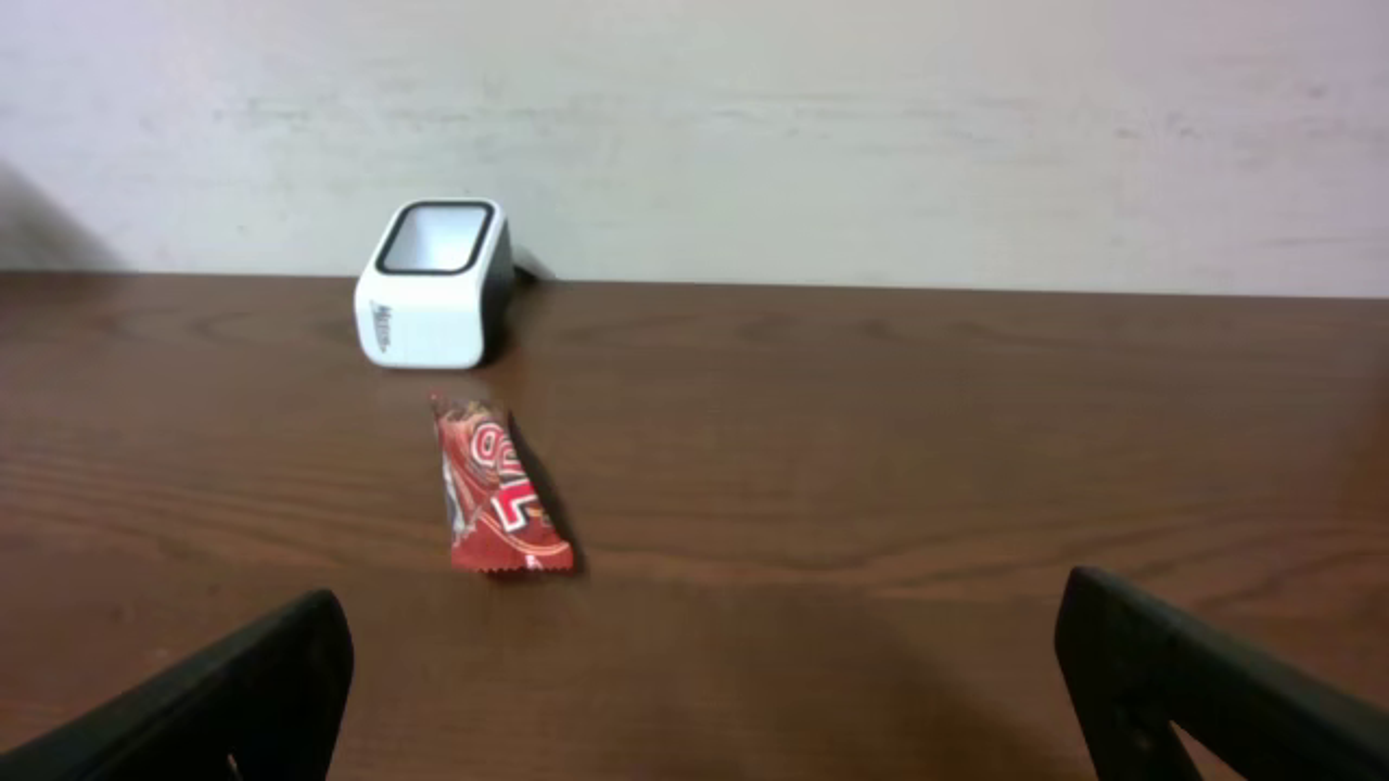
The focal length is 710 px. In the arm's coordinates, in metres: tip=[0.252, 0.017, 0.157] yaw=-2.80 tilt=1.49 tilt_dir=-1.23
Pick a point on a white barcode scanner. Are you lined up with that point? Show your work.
White barcode scanner: pixel (437, 280)
Going straight down, the gripper lands: below the image
Error right in the image: about -0.167 m
Error up in the image: about 0.370 m
Image right, in the arm's axes = (cos(yaw), sin(yaw)) = (cos(-2.80), sin(-2.80)) = (-0.942, -0.335)
Image up, in the arm's axes = (-sin(yaw), cos(yaw)) = (0.335, -0.942)
Move = error right * image right + error up * image up = -0.167 * (-0.942, -0.335) + 0.370 * (0.335, -0.942) = (0.281, -0.293) m
Target = tip + move = (0.252, 0.017) + (0.281, -0.293) = (0.533, -0.276) m
Length of the move = sqrt(0.281^2 + (-0.293)^2) = 0.406 m
Lined up (within 0.02 m)? 0.406 >= 0.02, so no
